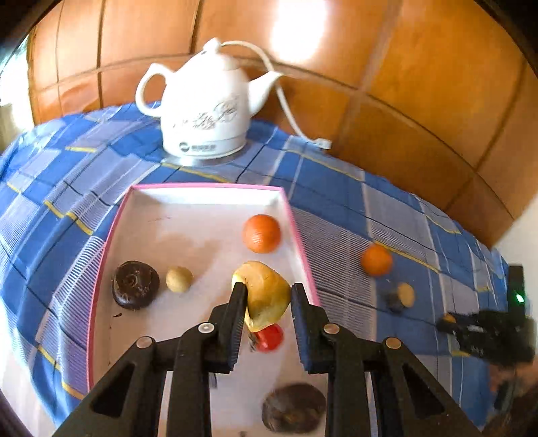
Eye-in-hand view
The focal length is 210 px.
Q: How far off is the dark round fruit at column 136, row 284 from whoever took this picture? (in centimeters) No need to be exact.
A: 14 centimeters.
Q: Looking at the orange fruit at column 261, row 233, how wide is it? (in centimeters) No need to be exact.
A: 4 centimeters.
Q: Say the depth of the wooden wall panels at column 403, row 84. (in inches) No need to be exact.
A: 11 inches.
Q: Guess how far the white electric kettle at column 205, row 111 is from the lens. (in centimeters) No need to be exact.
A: 23 centimeters.
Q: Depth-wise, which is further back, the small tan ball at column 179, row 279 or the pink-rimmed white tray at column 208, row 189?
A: The pink-rimmed white tray.
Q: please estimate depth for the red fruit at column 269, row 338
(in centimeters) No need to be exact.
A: 14 centimeters.
